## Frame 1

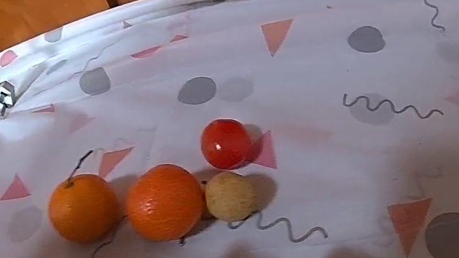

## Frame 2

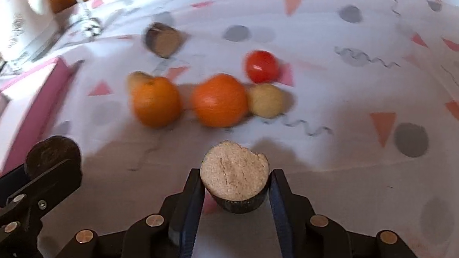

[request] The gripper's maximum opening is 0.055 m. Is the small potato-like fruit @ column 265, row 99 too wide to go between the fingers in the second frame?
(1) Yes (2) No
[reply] 2
